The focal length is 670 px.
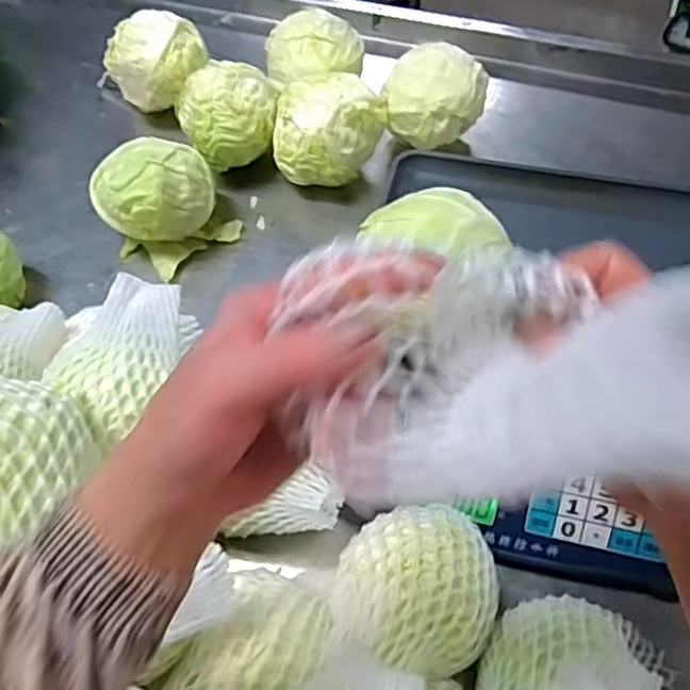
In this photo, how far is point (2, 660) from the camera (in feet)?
0.810

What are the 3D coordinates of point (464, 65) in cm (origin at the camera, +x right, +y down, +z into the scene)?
(13.2, -30.7, 74.1)

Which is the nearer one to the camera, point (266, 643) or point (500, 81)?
point (266, 643)

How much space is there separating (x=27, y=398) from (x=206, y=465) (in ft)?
0.716

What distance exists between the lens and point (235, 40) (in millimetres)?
962

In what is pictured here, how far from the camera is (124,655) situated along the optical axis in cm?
26.3

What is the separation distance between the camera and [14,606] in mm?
254

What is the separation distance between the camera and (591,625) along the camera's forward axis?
0.469 metres

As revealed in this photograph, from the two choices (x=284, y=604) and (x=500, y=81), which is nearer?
(x=284, y=604)

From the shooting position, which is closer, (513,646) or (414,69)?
(513,646)

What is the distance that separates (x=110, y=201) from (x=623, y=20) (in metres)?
1.863

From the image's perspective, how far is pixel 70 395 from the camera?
1.466ft

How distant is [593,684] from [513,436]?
22.4cm

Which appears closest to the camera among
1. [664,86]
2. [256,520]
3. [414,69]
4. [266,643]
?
[266,643]

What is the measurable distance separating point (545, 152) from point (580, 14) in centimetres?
138.7

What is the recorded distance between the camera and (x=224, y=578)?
429 mm

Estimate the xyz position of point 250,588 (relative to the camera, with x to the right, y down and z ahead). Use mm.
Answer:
(-68, 174, 483)

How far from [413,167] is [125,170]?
28.7cm

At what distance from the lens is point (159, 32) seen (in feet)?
2.559

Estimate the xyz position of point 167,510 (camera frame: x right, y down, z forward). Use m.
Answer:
(-0.068, 0.063, 0.258)

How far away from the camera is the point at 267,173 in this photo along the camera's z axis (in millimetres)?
804

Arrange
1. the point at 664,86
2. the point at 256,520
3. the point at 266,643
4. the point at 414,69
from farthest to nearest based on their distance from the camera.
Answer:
the point at 664,86, the point at 414,69, the point at 256,520, the point at 266,643

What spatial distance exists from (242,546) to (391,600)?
176 millimetres
